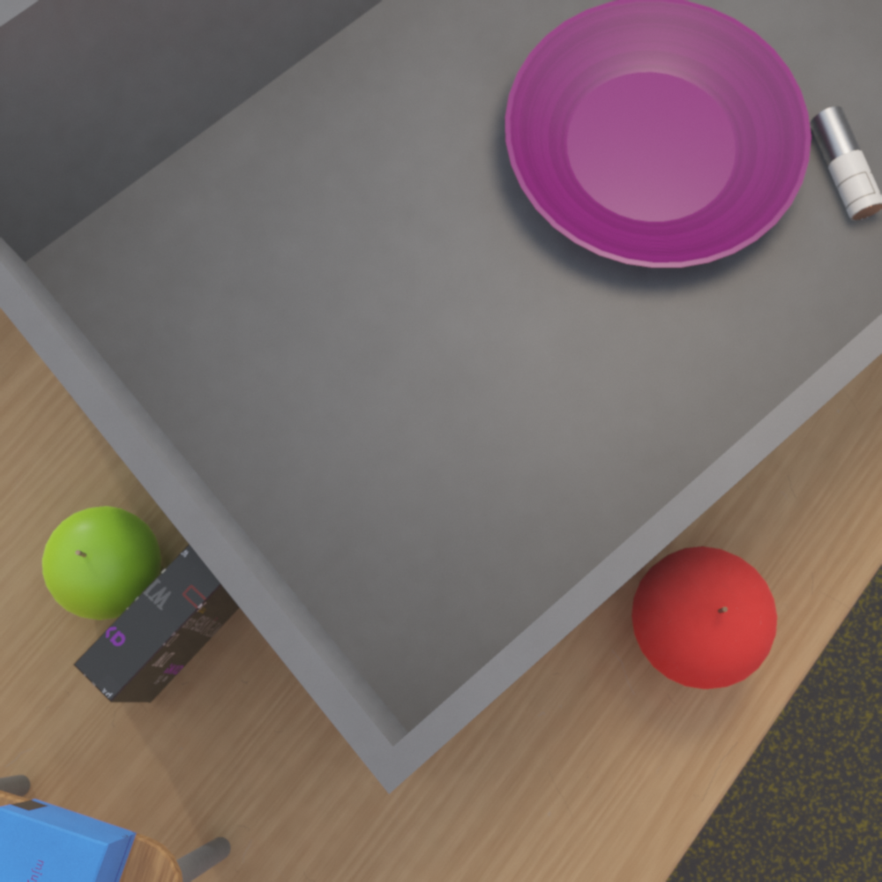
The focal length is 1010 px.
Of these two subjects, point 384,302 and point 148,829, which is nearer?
point 148,829

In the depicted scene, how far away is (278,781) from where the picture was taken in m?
0.55

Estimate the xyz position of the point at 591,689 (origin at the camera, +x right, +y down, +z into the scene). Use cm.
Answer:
(8.4, 13.9, 56.5)

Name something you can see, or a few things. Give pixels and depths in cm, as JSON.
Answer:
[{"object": "plate", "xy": [658, 132], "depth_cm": 64.6}, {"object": "box", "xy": [159, 631], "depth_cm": 50.6}]

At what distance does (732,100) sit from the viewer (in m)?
0.65

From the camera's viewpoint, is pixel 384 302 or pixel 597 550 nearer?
pixel 597 550

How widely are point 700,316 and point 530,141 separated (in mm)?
152

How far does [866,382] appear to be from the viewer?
60.9cm

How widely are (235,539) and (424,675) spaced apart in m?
0.15

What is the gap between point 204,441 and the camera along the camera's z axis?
601 millimetres

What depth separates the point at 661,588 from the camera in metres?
0.52

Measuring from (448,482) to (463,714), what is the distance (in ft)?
0.70

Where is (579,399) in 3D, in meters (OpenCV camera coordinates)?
(0.083, -0.025, 0.605)

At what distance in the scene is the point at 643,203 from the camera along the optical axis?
2.078ft

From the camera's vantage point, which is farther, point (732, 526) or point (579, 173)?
point (579, 173)

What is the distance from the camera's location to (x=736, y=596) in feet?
1.67

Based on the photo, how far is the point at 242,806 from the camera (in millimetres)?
551

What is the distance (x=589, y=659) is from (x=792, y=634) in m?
0.12
